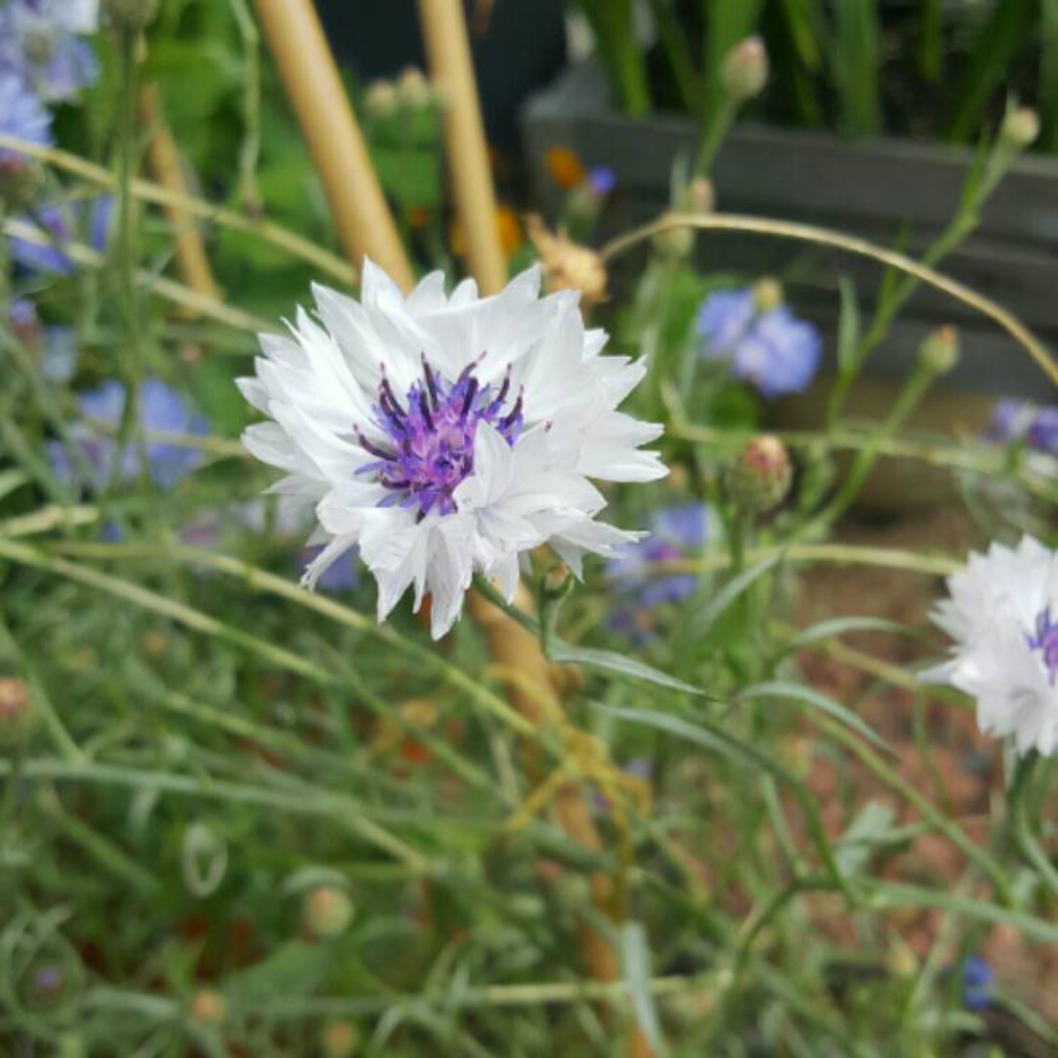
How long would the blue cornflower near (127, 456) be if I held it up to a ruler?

From one end to the other, the blue cornflower near (127, 456) is roughly 3.4 cm.

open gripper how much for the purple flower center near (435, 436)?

In reality, the purple flower center near (435, 436) is 1.6 cm wide.

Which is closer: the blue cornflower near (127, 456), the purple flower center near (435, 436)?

Between the blue cornflower near (127, 456) and the purple flower center near (435, 436), the lens is nearest to the purple flower center.

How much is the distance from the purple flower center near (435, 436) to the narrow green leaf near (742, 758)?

A string stretched from the purple flower center near (435, 436) to the narrow green leaf near (742, 758) would measure 6.8 cm.

